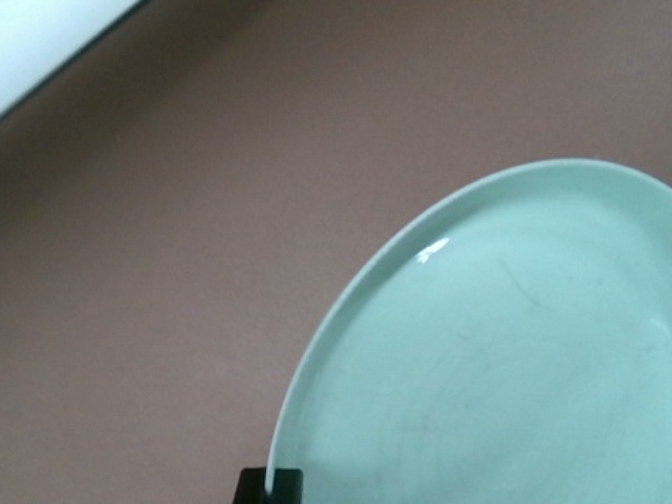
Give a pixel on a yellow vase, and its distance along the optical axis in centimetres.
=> no yellow vase in this image
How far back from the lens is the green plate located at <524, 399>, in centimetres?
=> 18.9 cm
